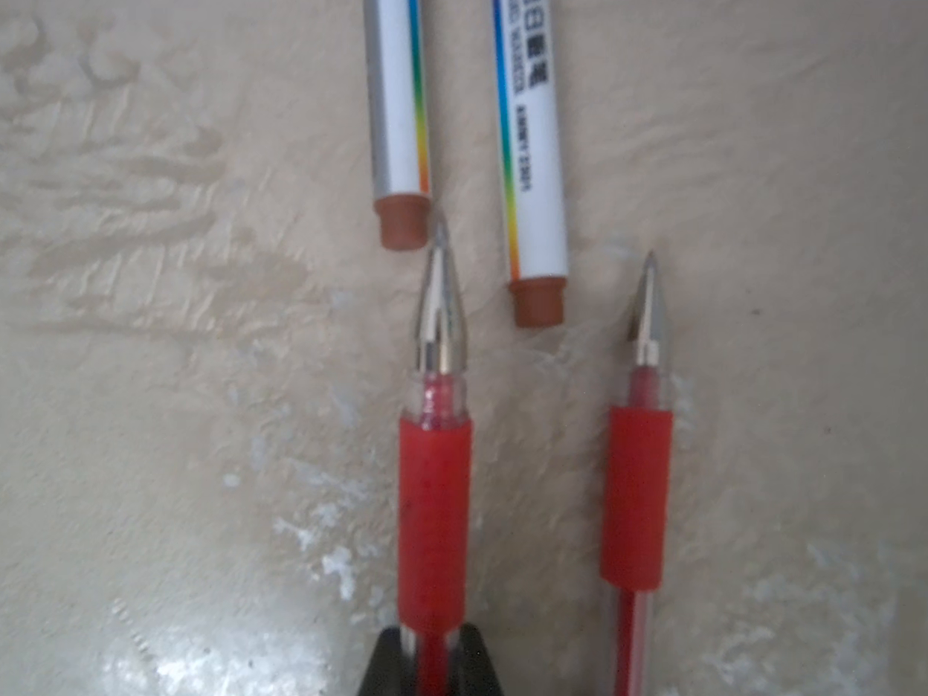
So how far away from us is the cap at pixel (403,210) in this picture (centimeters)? Seen from the camera, the cap at pixel (403,210) lies at a depth of 9.0 cm.
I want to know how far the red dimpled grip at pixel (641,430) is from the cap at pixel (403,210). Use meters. The distance of the red dimpled grip at pixel (641,430) from the cap at pixel (403,210) is about 0.055 m.
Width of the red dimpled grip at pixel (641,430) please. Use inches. From the image, the width of the red dimpled grip at pixel (641,430) is estimated at 0.4 in.
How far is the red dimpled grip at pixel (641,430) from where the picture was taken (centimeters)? From where the picture was taken, the red dimpled grip at pixel (641,430) is about 8.6 cm away.
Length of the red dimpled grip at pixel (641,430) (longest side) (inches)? The actual length of the red dimpled grip at pixel (641,430) is close to 1.2 in.
